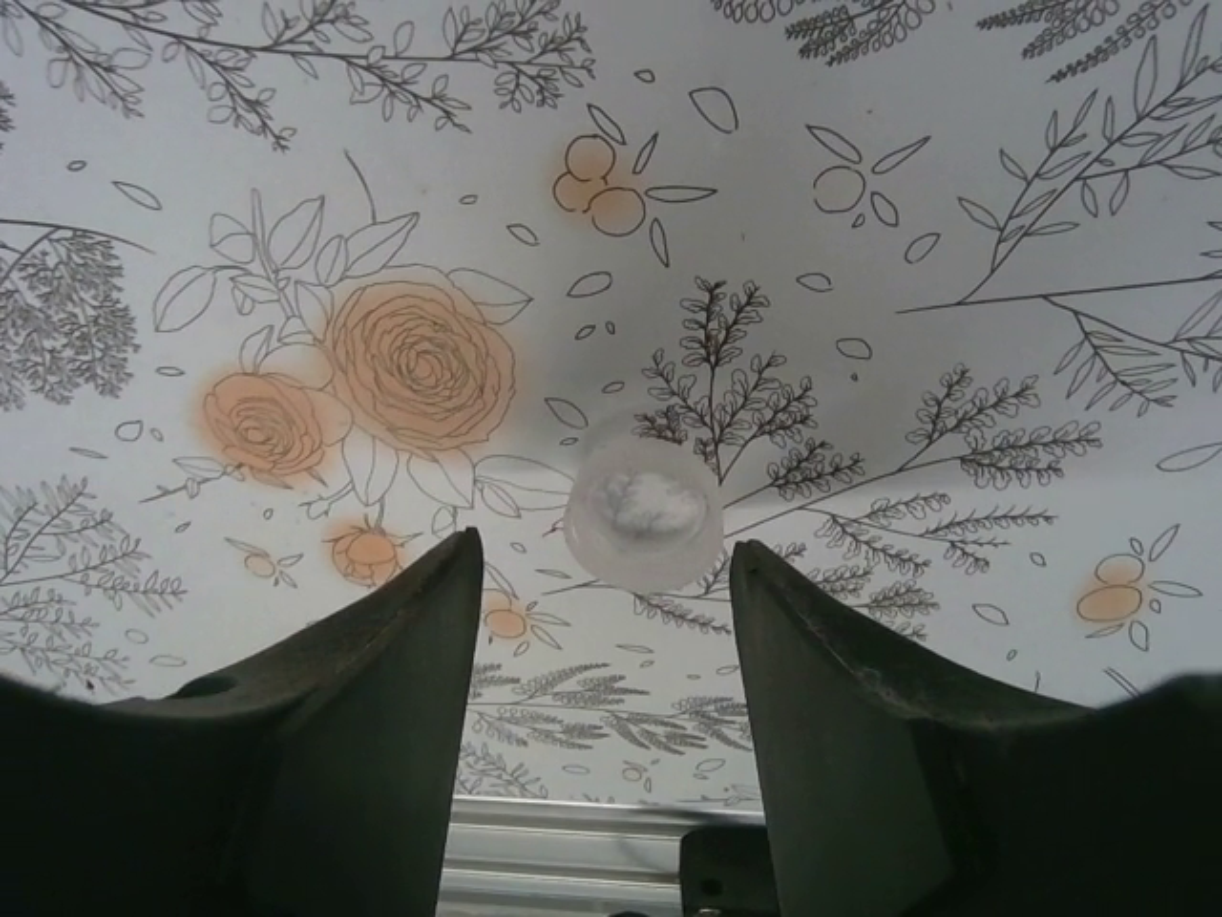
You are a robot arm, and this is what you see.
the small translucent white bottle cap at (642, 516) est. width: 3 cm
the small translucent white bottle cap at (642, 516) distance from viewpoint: 16 cm
